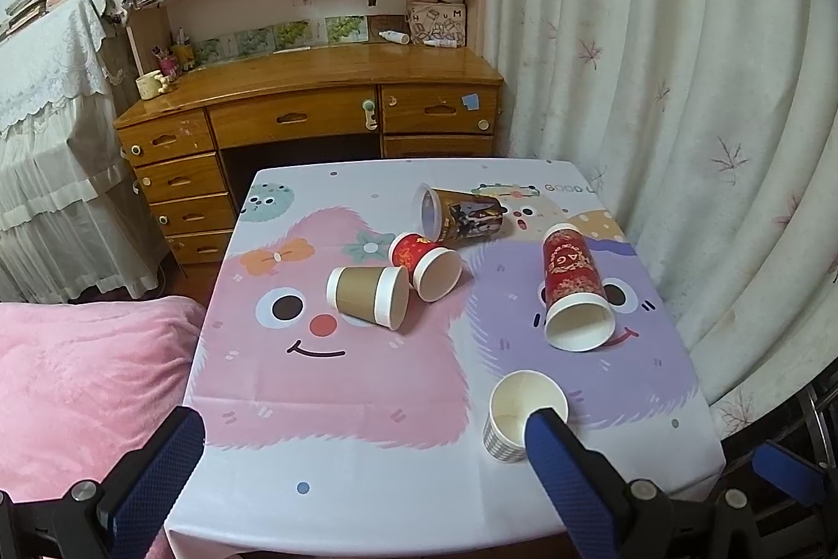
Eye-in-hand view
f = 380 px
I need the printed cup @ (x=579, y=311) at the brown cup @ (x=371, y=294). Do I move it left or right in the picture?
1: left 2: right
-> 1
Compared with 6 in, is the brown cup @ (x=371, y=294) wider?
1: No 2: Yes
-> 1
